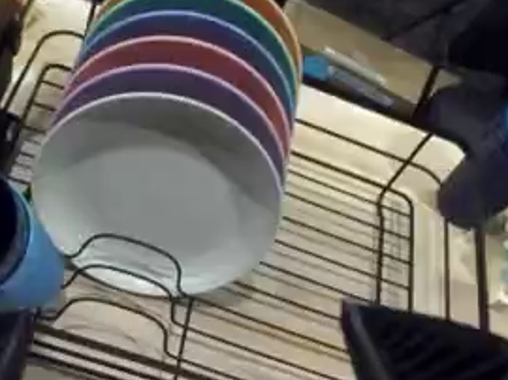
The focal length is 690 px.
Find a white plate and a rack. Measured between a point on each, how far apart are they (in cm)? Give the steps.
White plate: pixel (155, 172), depth: about 47.5 cm
Rack: pixel (234, 350), depth: about 53.6 cm
Gap in the image plane: about 14.5 cm
Depth gap = 53.6 - 47.5 = 6.1 cm
Straight-line distance = sqrt(gap in the image plane^2 + depth gap^2) = sqrt(14.5^2 + 6.1^2) = 15.7 cm
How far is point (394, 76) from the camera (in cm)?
191.7
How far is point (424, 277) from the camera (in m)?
0.631
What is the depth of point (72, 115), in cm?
43.2
